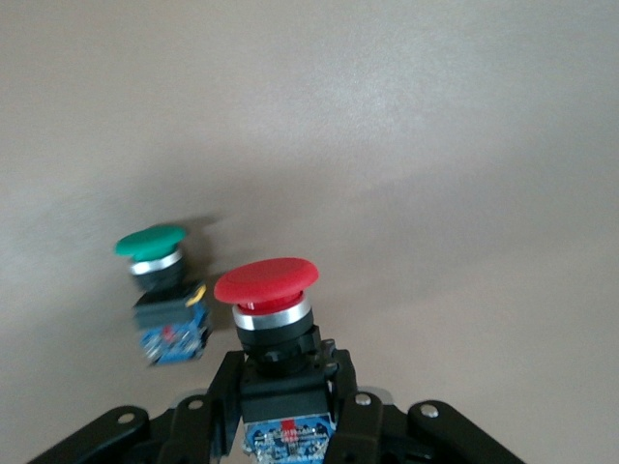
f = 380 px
> Which is nearer to the camera, would you say: the spot at x=401, y=391 or the spot at x=385, y=74?
I'd say the spot at x=385, y=74.
> Quick one: depth of the spot at x=276, y=43?
Its depth is about 215 mm.
> Find how much deeper the spot at x=222, y=256 is than the spot at x=238, y=315 in this image.
Roughly 103 mm.
> I'd like to know which is nearer the camera: the spot at x=574, y=118 or the spot at x=29, y=430.
That's the spot at x=574, y=118.
